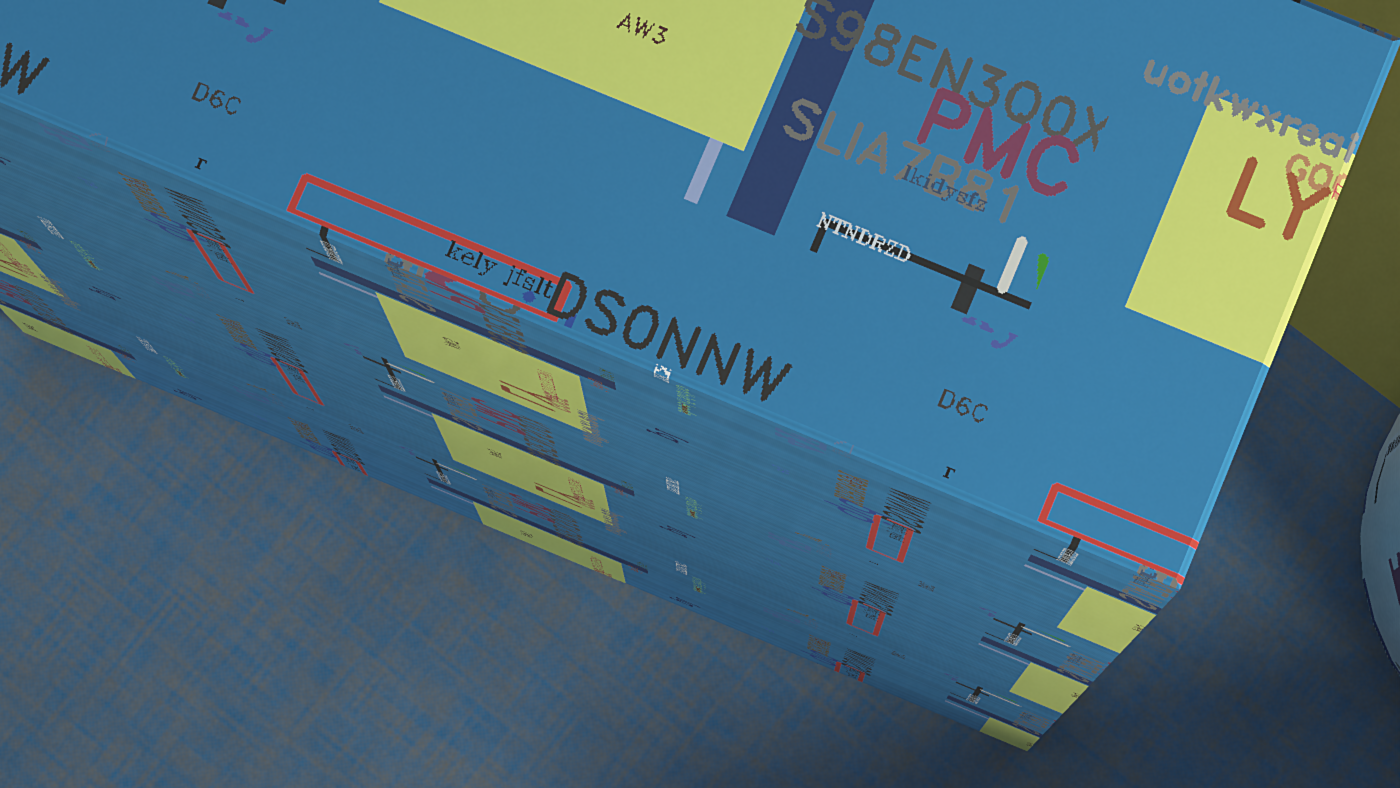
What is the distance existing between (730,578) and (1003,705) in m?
0.044

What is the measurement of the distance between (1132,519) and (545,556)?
0.224 metres

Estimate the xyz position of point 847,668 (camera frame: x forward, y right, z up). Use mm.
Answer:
(600, 22, -41)

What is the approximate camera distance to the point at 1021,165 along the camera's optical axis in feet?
1.335

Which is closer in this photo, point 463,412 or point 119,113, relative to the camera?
point 119,113

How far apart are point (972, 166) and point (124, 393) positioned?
243 mm

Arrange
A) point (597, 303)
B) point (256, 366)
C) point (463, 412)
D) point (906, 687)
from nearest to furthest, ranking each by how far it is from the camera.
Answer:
point (597, 303), point (463, 412), point (256, 366), point (906, 687)

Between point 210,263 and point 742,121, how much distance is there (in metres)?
0.081

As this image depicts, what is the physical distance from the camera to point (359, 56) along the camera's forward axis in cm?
40.9

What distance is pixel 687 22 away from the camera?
0.409 m

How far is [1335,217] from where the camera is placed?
623mm

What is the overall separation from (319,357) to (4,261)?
62 millimetres

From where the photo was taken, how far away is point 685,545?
1.754ft

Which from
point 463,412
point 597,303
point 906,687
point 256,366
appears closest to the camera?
point 597,303

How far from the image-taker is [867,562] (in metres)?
0.476

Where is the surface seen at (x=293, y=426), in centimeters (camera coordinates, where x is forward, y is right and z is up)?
(59.2, -5.9, -0.5)

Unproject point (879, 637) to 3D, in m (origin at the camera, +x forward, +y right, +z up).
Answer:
(0.545, 0.024, -0.033)

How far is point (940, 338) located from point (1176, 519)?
0.030 metres

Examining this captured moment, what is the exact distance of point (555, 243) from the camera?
15.98 inches

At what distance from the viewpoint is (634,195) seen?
0.407 metres

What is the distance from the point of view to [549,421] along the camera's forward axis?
47.2cm

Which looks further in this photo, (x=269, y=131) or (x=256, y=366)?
(x=256, y=366)
